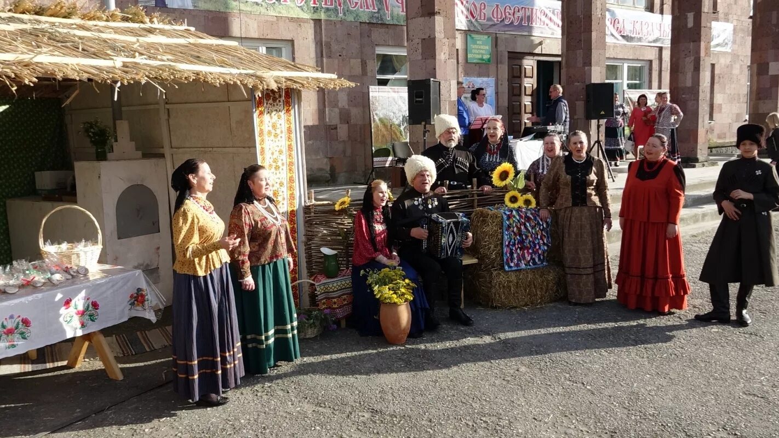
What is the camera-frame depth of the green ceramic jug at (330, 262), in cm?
627.3
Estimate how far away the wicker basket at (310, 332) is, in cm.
595.3
